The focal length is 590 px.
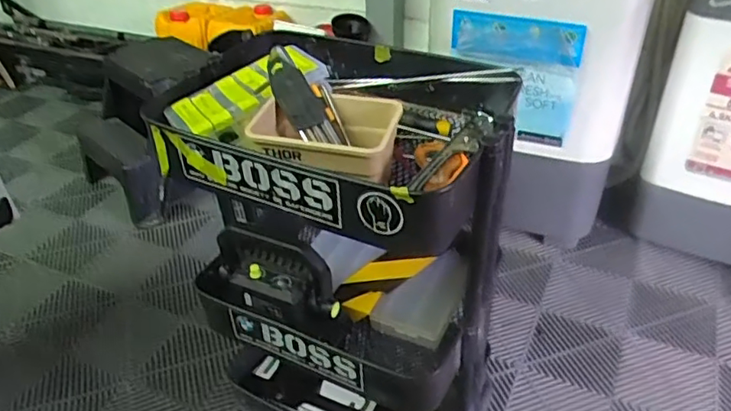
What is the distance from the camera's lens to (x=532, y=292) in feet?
4.95

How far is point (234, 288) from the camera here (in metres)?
0.90

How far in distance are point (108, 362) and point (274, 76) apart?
0.97m

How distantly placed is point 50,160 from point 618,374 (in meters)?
1.94

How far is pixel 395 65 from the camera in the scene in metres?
0.83

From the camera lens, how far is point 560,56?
4.284ft

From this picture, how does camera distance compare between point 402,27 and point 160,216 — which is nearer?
point 160,216

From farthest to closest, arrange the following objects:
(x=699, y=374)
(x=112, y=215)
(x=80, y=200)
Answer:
(x=80, y=200) > (x=112, y=215) > (x=699, y=374)

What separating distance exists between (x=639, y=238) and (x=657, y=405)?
0.56m

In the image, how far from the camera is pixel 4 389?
131.7cm

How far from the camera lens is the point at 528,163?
1474 millimetres

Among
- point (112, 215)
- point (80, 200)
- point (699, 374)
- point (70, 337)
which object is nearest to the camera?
point (699, 374)

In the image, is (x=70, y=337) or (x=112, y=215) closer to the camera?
(x=70, y=337)

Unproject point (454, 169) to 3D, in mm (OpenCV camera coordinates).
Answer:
(109, -43, 723)

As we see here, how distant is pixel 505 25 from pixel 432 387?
85.8cm

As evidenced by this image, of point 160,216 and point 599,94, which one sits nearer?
point 599,94

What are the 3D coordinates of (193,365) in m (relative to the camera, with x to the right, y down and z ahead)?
(-0.398, 0.370, 1.366)

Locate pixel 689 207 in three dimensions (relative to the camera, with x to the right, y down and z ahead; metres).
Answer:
(0.902, 0.005, 1.649)

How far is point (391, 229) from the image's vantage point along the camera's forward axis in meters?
0.61

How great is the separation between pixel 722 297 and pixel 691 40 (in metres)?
0.65

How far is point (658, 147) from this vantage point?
4.693ft

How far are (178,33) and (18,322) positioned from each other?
3.838 feet

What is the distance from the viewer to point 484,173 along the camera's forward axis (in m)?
0.65
